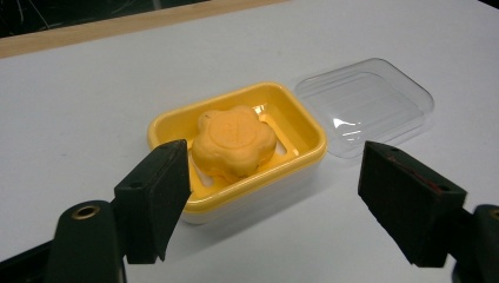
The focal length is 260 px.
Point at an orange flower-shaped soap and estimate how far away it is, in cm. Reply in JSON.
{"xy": [234, 142], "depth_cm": 18.3}
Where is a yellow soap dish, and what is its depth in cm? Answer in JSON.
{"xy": [294, 120], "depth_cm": 22.8}
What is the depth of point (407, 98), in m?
0.291
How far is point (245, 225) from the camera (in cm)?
19.4
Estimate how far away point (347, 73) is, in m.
0.312
